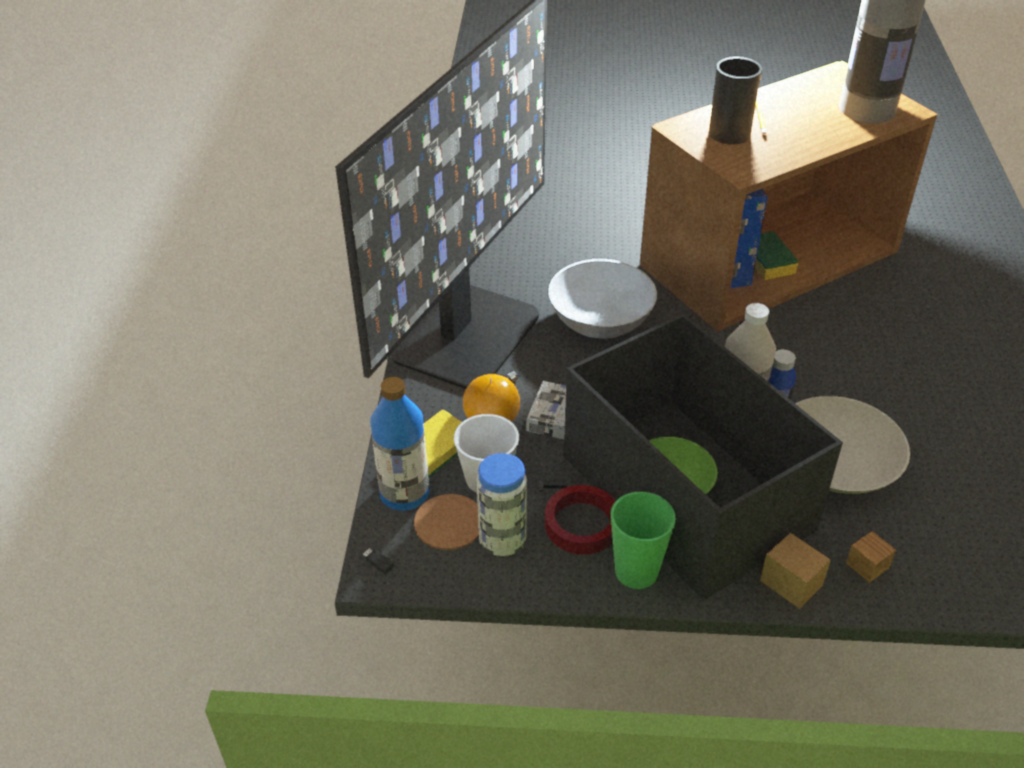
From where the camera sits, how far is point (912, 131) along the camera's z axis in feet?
5.773

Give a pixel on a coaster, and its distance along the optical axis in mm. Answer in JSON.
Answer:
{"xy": [447, 522], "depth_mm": 1463}

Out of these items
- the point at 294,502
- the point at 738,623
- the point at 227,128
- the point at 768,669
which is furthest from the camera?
the point at 227,128

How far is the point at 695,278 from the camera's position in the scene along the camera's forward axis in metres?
1.749

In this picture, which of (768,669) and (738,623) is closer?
(738,623)

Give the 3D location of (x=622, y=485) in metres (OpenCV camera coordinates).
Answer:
(0.145, 0.133, 1.436)

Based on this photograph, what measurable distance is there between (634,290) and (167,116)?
7.841 feet

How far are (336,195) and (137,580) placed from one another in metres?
1.432

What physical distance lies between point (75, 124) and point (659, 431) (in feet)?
9.018

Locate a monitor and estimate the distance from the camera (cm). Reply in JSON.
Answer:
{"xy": [447, 209], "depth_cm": 153.5}

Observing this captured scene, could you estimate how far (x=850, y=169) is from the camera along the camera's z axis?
1.910m

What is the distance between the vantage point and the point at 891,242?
1.890 m

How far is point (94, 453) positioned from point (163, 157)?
1.280 metres

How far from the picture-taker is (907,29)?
5.244 ft

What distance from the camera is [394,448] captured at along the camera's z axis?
55.12 inches

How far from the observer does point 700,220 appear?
1679 millimetres

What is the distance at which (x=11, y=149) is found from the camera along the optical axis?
347.4 centimetres

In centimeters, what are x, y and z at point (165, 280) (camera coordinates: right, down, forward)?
(-94.3, -28.2, 297.3)

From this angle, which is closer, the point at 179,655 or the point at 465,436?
the point at 465,436
